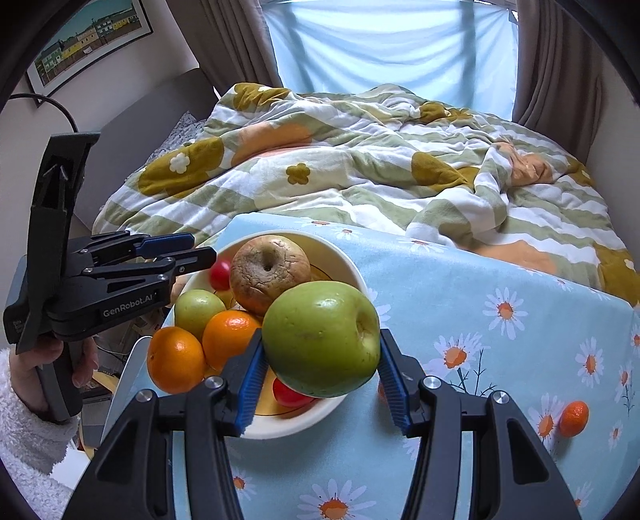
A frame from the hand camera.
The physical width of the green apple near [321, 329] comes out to 4.9 centimetres.
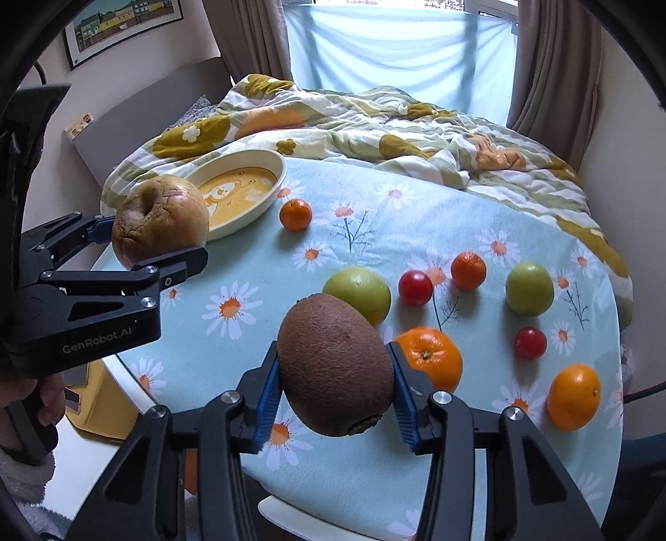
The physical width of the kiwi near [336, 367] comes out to 4.6 centimetres.
